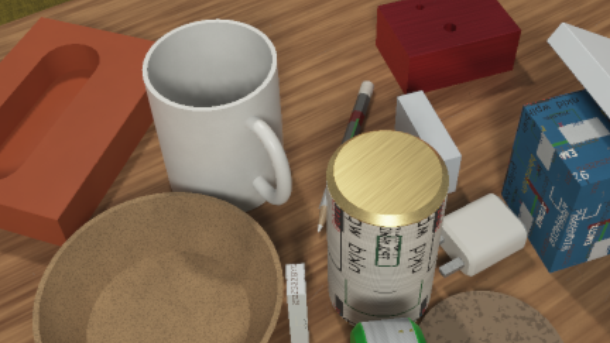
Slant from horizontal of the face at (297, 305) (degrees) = 90°
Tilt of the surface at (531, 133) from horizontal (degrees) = 90°
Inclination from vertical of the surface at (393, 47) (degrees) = 1°
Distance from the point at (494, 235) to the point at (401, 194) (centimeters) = 12.5 centimetres
